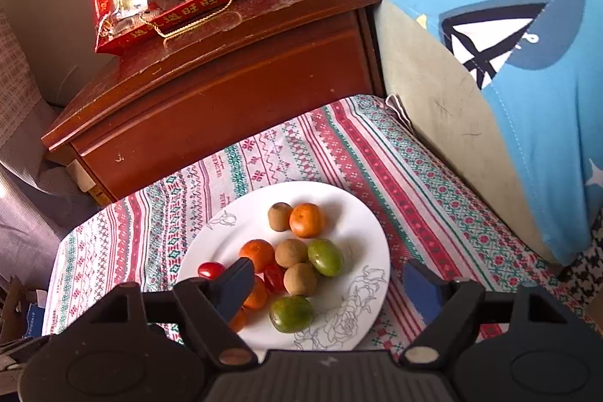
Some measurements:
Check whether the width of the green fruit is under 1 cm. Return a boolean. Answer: False
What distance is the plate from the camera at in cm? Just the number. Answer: 28.5
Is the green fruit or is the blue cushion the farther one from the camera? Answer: green fruit
